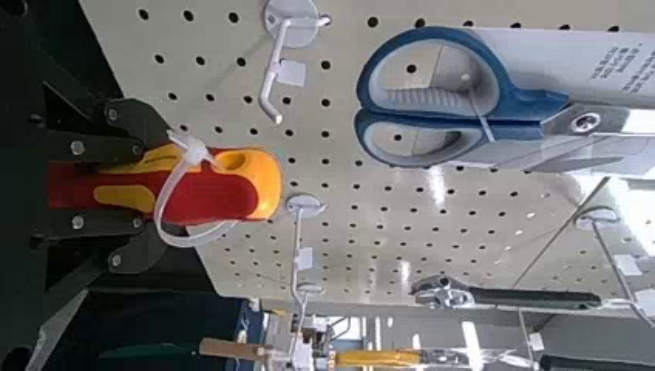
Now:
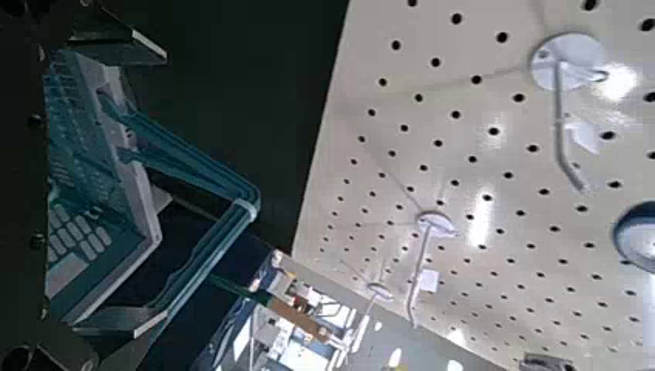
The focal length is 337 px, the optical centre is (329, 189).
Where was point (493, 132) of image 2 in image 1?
[287, 101]
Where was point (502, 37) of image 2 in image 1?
[234, 17]
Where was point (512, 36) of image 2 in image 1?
[239, 13]
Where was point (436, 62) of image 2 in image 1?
[201, 60]
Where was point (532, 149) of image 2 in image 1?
[326, 103]
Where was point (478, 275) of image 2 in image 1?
[370, 235]
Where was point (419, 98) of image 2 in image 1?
[211, 97]
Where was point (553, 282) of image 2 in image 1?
[426, 211]
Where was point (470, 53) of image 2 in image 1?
[219, 41]
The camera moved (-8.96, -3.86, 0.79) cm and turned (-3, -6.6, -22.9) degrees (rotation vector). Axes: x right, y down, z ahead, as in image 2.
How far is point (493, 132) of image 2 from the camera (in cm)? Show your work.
Match in image 1: (287, 101)
Lens distortion: small
Without the rotation = (287, 101) rotated by (3, 6.6, 22.9) degrees = (366, 81)
Shift in x = 366 - 493 = -127 px
Pixels from centre = 366 - 329 = 37 px
Depth = (focal length * move right - pixels from centre * move ahead) / shift = (337 * (-8.96) - 37 * 0.79) / (-127) = (-3019.52 - 29.23) / (-127) = -3048.75 / (-127) = 24.0 cm
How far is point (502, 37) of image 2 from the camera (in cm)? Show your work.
Match in image 1: (234, 17)
Lens distortion: small
Without the rotation = (234, 17) rotated by (3, 6.6, 22.9) degrees = (350, -19)
Shift in x = 350 - 502 = -152 px
Pixels from centre = 350 - 329 = 21 px
Depth = (focal length * move right - pixels from centre * move ahead) / shift = (337 * (-8.96) - 21 * 0.79) / (-152) = (-3019.52 - 16.59) / (-152) = -3036.11 / (-152) = 20.0 cm
